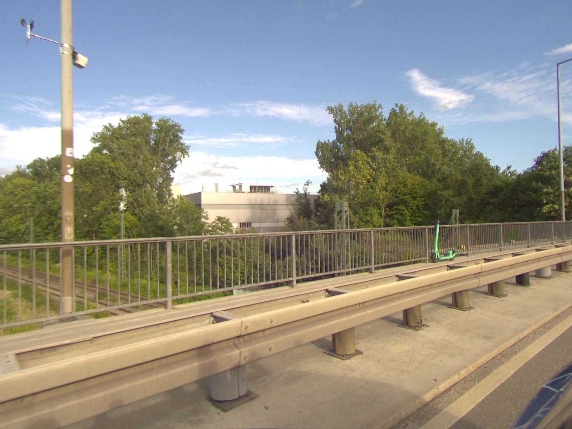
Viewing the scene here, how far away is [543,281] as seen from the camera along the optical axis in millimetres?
7347

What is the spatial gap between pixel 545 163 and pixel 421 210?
54.5 feet

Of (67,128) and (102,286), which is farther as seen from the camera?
(102,286)

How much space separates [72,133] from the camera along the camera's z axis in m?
4.50

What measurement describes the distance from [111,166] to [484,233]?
72.8 m

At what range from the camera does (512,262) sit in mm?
5886

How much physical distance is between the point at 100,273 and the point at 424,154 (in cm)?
6292

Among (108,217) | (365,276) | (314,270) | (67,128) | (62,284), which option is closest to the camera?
(67,128)

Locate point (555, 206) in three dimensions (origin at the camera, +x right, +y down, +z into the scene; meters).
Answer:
(24.94, -0.69, 34.14)

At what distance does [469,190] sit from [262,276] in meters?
30.4

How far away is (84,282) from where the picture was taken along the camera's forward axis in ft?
197

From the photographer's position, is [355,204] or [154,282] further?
[154,282]

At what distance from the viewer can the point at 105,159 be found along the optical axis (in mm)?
74794

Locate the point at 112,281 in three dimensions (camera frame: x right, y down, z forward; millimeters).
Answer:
(-28405, 10520, 56792)

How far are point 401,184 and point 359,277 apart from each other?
77.4 feet

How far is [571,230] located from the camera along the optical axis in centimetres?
1707

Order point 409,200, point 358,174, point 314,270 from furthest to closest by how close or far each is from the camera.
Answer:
1. point 409,200
2. point 358,174
3. point 314,270

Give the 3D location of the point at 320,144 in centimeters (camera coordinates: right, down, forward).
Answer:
(741, -1477, 7762)

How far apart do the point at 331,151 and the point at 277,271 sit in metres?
44.3

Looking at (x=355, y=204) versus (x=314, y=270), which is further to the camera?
(x=355, y=204)

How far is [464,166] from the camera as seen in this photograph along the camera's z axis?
51.8 meters

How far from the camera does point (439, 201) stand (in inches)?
2104

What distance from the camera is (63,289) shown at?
53.6 meters
